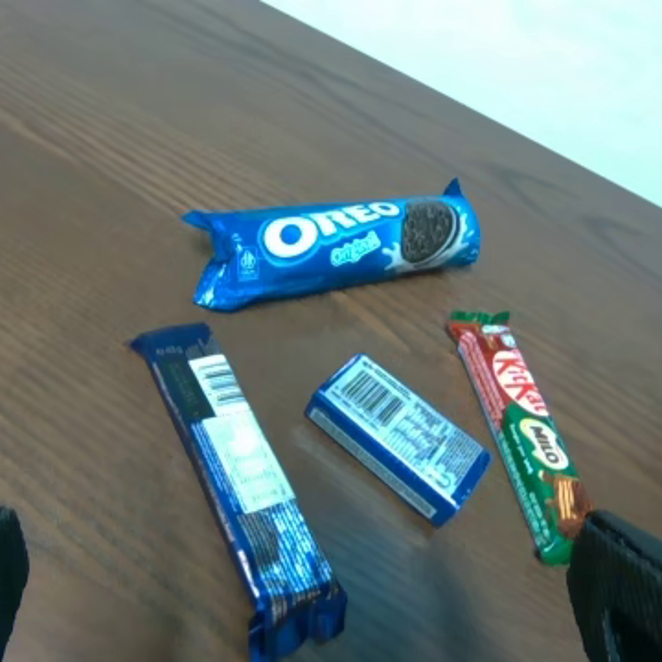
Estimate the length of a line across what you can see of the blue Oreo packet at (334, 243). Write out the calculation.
Physical span: about 4.5 cm
Endpoints: (330, 203), (339, 287)
Span in pixels = sqrt((339 - 330)^2 + (287 - 203)^2) = 84 px
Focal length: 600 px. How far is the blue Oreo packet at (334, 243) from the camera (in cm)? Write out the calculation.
Distance = focal length * physical span / span in pixels = 600 * 4.5 / 84 = 32.1 cm
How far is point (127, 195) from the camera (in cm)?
34.1
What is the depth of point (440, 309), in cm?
35.6
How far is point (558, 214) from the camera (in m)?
0.48
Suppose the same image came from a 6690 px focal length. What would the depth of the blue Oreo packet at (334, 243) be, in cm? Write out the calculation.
Distance = focal length * physical span / span in pixels = 6690 * 4.5 / 84 = 358.4 cm
